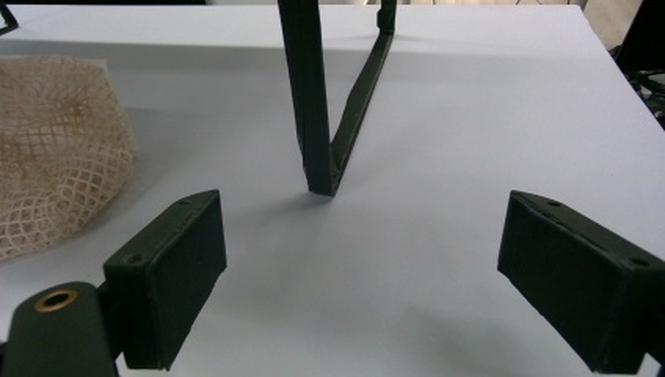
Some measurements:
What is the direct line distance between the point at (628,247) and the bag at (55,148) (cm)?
Straight line: 22.3cm.
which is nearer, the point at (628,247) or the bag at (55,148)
Going with the point at (628,247).
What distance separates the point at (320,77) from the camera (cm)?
The point at (320,77) sits about 12.1cm away.
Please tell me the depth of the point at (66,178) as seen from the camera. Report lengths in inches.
Close to 6.2in.
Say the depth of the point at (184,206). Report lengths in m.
About 0.087m from the camera.
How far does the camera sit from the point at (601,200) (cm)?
I'd say 15.6cm.
